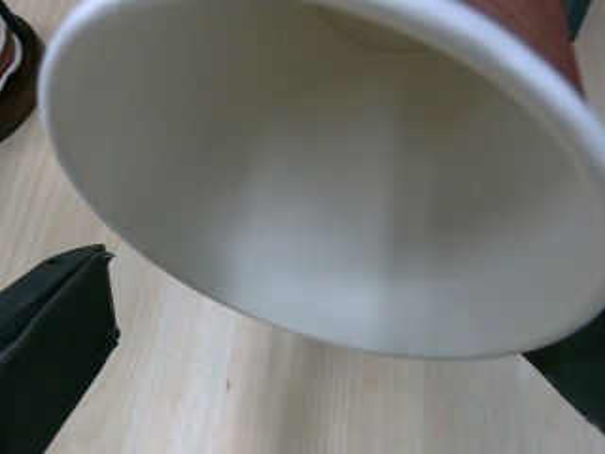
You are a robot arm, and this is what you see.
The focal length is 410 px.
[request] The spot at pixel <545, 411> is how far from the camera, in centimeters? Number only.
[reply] 15.9
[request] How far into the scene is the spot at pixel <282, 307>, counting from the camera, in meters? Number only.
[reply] 0.105
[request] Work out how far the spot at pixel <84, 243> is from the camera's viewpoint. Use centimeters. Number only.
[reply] 19.8
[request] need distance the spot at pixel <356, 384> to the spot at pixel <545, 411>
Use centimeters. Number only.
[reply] 7.1
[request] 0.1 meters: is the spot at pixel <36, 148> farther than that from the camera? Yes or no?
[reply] Yes
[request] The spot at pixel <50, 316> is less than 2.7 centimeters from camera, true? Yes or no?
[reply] No
